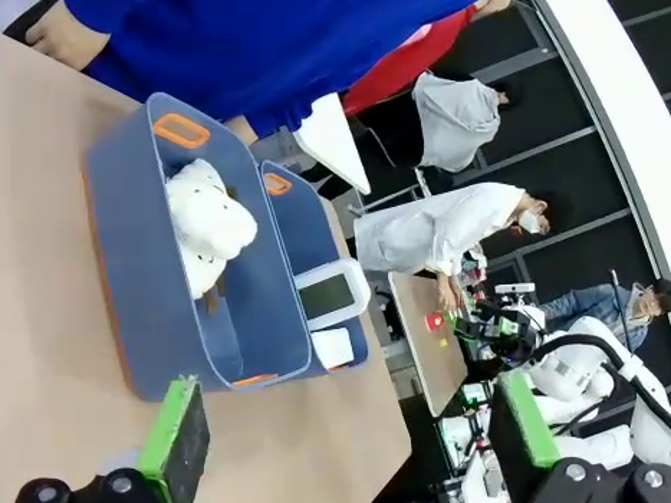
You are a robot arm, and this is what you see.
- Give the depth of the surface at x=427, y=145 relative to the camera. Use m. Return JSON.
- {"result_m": 3.32}
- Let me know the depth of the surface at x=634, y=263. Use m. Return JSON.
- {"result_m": 4.10}
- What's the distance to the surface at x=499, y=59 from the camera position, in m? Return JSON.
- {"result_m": 4.86}
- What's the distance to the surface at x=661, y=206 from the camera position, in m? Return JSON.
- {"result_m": 3.84}
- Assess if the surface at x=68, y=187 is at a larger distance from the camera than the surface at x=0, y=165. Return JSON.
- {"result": true}
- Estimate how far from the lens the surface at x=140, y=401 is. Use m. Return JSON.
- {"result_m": 0.43}
